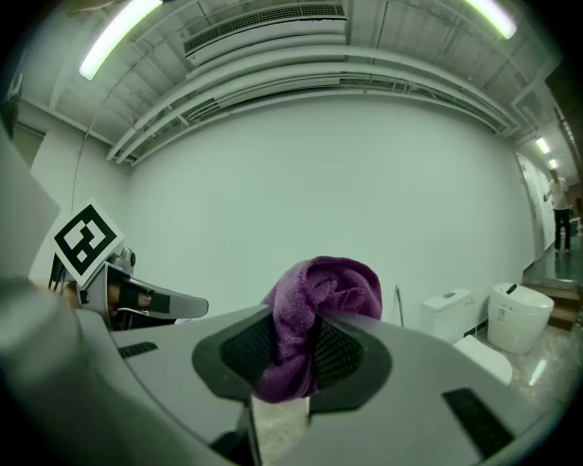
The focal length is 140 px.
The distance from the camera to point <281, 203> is 42 in.
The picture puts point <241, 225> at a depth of 43 in.
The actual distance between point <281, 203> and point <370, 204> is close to 26 in.
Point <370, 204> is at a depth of 38 in.
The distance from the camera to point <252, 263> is 41 in.
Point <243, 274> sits 41 in from the camera.
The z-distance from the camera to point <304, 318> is 3 in.
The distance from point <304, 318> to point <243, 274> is 42 in.
